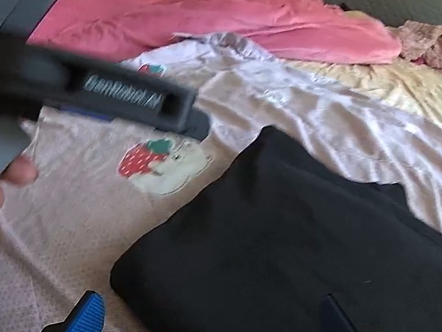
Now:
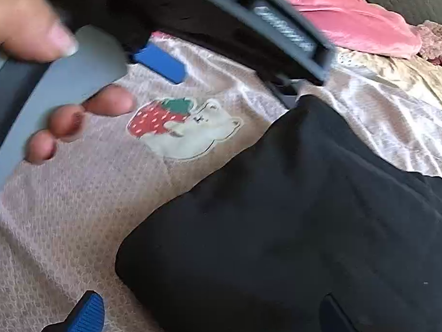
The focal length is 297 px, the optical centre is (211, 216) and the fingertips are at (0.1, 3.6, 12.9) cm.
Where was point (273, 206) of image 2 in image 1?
[232, 227]
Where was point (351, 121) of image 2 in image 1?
[315, 141]
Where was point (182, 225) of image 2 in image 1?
[160, 249]
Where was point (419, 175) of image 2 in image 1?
[376, 185]
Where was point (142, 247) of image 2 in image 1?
[130, 268]
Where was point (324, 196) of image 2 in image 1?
[278, 215]
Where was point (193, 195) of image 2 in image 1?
[167, 224]
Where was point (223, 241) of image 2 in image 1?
[190, 258]
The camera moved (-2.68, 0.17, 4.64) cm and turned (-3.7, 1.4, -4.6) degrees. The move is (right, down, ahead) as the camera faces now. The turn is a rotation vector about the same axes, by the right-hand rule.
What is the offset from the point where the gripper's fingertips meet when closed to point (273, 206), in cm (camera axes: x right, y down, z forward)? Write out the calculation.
Match in image 1: (232, 227)
Lens distortion: small
Corrected for the turn = (232, 227) rotated by (3.7, -1.4, 4.6) degrees = (225, 209)
Parallax in x = 225 - 273 = -48 px
Pixels from centre = 225 - 211 = 14 px
Depth = (focal length × move right - pixels from centre × move ahead) / parallax = (297 × (-2.68) - 14 × 4.64) / (-48) = (-795.96 - 64.96) / (-48) = -860.92 / (-48) = 17.9 cm
Right of the camera = (x - centre x) × depth / focal length = (273 - 211) × 17.9 / 297 = 3.7 cm
Down from the camera = (y - centre y) × depth / focal length = (206 - 216) × 17.9 / 297 = -0.6 cm
From the fingertips = (right, down, depth) - fingertips = (3.7, -0.6, 17.9) - (0.1, 3.6, 12.9) = (3.6, -4.2, 5.0) cm
If I closed now, would that point be between the fingertips? no
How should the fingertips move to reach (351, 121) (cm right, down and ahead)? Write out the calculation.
Match in image 1: (315, 141)
Lens distortion: too large to triangulate
Depth by eye ≈ 28.5 cm
Right of the camera ≈ 15.1 cm
Down from the camera ≈ -10.3 cm
From the fingertips = (right, down, depth) - fingertips = (15.1, -10.3, 28.5) - (0.1, 3.6, 12.9) = (15.0, -13.9, 15.6) cm
If I closed now, would that point be between the fingertips? no
